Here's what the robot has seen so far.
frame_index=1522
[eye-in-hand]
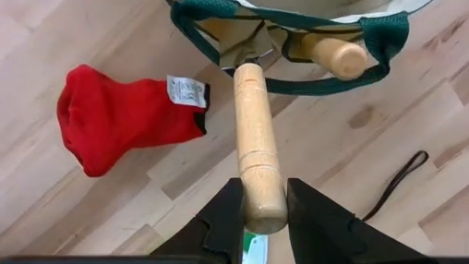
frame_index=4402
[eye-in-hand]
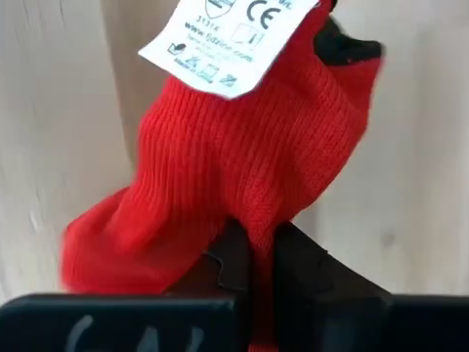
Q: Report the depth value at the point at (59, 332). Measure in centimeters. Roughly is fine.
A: 3
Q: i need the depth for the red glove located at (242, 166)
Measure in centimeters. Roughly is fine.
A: 9
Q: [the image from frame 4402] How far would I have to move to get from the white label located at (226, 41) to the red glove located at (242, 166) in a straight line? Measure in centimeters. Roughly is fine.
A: 3
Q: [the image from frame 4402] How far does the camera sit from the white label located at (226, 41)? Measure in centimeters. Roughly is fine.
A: 8
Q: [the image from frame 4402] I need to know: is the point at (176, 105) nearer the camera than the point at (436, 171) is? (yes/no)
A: yes
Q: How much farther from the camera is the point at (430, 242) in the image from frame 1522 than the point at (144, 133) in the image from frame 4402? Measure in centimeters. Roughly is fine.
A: 28
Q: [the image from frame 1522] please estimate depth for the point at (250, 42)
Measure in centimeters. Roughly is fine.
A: 18
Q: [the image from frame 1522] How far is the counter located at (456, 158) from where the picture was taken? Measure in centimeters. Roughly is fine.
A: 36
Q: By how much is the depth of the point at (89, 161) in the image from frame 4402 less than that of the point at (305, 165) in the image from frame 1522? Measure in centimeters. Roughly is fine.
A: 21
